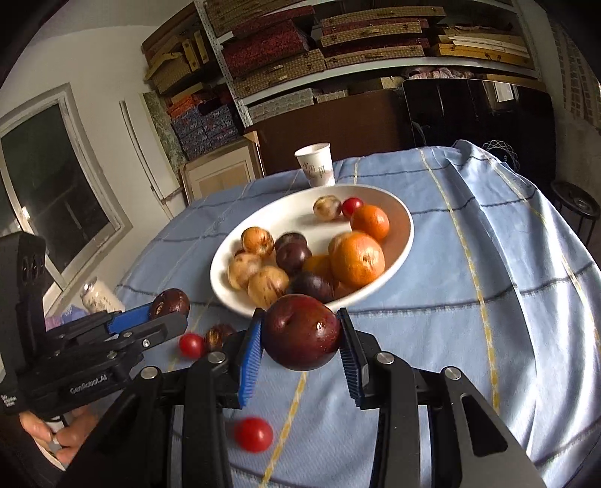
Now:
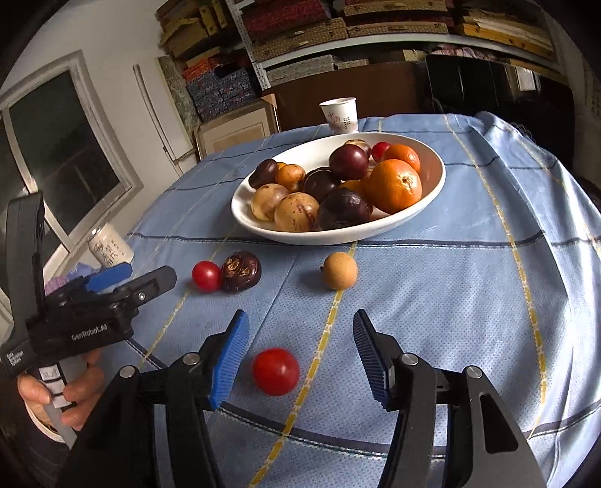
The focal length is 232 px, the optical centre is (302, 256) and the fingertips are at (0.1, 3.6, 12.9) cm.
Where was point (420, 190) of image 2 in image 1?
[383, 263]
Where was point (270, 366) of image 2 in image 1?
[248, 431]
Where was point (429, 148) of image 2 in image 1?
[399, 202]
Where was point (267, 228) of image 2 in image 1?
[242, 301]
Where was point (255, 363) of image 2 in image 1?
[236, 429]
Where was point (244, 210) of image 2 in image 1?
[222, 279]
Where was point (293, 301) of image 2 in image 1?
[267, 371]
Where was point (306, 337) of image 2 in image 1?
[279, 405]
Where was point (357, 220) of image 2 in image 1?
[320, 300]
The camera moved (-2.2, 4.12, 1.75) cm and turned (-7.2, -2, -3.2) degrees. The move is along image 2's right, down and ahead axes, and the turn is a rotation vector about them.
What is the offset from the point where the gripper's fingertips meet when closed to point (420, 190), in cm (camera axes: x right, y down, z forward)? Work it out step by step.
Match in image 1: (383, 263)
Lens distortion: too large to triangulate
Depth ≈ 16.6 cm
Right of the camera ≈ 9.7 cm
Down from the camera ≈ -5.3 cm
From the fingertips = (right, down, depth) - fingertips = (9.7, -5.3, 16.6) - (0.1, 3.6, 12.9) = (9.6, -8.9, 3.7) cm
Would closing now pinch that exact spot? no
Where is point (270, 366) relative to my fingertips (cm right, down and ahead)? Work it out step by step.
Match in image 1: (248, 431)
Lens distortion: too large to triangulate
Depth ≈ 12.2 cm
Right of the camera ≈ -1.9 cm
Down from the camera ≈ 6.4 cm
From the fingertips = (right, down, depth) - fingertips = (-1.9, 6.4, 12.2) - (0.1, 3.6, 12.9) = (-2.0, 2.8, -0.7) cm
Would closing now pinch that exact spot? no
